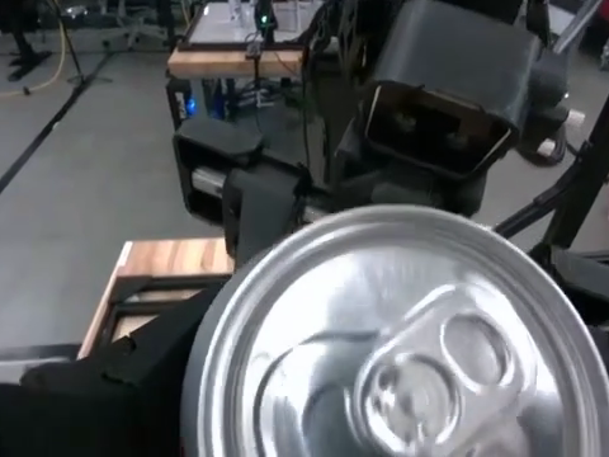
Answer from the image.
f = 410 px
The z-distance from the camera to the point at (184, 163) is 18.8 cm.
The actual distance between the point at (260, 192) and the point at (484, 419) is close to 12.0 cm.
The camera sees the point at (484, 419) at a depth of 6.8 cm.
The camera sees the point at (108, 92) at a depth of 311.7 cm.
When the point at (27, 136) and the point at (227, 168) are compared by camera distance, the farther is the point at (27, 136).
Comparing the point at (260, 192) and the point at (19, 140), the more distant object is the point at (19, 140).
